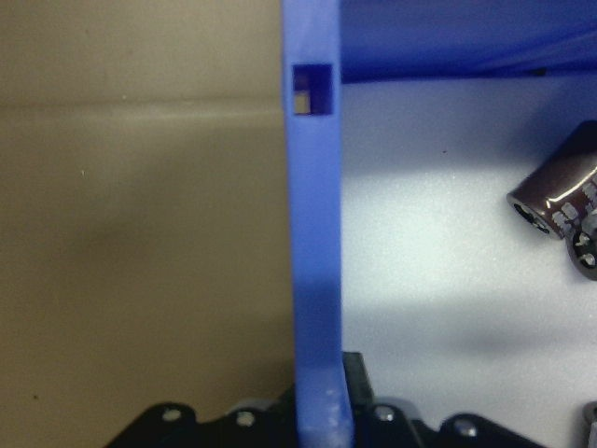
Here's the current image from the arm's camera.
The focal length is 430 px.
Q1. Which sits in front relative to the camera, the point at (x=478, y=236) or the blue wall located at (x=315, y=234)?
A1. the blue wall located at (x=315, y=234)

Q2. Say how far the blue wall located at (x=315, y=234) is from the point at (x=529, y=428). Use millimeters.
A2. ~230mm

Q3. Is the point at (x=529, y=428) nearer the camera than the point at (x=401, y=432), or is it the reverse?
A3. the point at (x=401, y=432)

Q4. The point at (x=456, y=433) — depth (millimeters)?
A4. ~105mm

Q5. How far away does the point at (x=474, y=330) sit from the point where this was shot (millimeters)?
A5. ~238mm

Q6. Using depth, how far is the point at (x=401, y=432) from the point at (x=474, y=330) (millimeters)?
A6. ~150mm

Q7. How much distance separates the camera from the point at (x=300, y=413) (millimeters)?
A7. ~103mm

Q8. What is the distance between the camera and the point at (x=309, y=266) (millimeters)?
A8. ~96mm

